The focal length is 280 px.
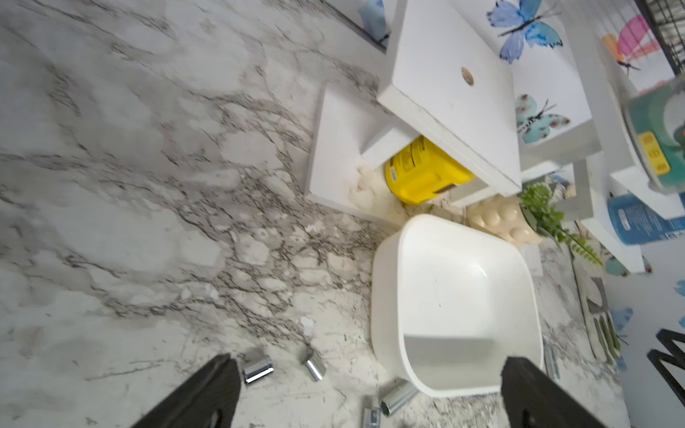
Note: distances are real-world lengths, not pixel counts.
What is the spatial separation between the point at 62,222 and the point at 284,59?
256 mm

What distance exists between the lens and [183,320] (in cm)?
23.2

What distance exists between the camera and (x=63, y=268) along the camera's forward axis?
8.26 inches

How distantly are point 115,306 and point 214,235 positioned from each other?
0.255 feet

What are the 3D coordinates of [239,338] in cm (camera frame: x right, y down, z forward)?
(-8.4, 9.7, 24.6)

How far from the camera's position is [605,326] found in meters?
0.59

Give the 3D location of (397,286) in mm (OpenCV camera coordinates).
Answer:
(53, 64, 262)

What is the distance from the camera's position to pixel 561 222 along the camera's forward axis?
34.1cm

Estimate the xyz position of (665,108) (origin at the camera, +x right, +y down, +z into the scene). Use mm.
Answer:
(242, -74, 188)

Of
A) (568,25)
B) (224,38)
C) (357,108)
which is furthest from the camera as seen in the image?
(568,25)

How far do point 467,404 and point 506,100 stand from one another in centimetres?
34.0

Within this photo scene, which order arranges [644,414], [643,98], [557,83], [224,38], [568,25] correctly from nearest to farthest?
[643,98] < [224,38] < [568,25] < [557,83] < [644,414]

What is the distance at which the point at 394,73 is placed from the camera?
0.608 ft

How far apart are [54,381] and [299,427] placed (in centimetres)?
17.0

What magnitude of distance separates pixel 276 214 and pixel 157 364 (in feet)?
0.46

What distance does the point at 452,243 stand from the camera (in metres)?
0.36

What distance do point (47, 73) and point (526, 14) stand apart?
0.55 meters

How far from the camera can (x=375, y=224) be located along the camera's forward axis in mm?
348

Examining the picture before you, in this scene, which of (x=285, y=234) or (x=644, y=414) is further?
(x=644, y=414)

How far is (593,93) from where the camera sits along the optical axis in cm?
22.6

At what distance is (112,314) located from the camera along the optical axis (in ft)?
0.70

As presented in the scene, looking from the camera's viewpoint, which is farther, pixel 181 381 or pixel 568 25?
pixel 568 25
